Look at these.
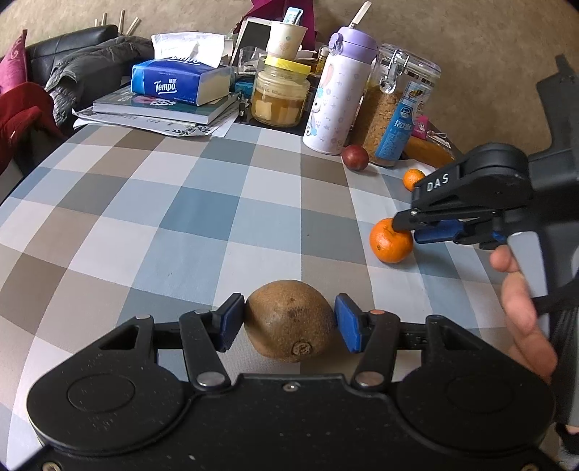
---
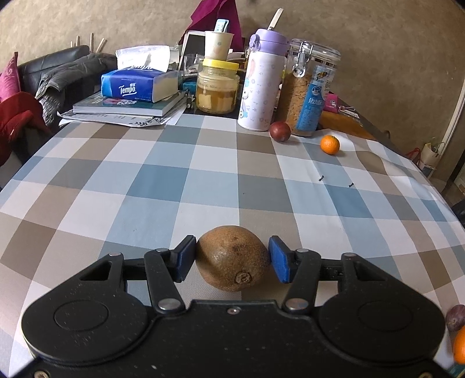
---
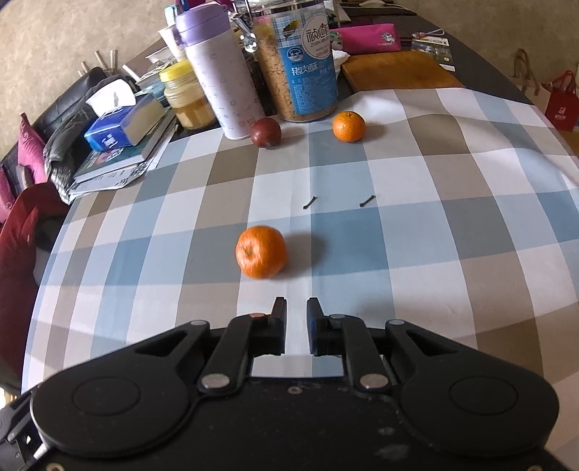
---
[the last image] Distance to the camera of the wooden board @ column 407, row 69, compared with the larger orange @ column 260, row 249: farther.
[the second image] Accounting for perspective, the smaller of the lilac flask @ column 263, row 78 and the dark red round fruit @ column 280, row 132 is the dark red round fruit.
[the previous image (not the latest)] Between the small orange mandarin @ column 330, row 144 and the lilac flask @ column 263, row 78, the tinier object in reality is the small orange mandarin.
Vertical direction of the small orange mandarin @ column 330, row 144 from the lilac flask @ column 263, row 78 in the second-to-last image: down
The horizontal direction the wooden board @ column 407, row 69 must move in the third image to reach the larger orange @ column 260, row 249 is left.
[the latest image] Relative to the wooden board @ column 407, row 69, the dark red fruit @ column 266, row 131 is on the left in the image.
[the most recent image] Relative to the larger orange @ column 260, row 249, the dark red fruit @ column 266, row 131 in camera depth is farther.
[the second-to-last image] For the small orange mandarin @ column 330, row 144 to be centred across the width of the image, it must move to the left.
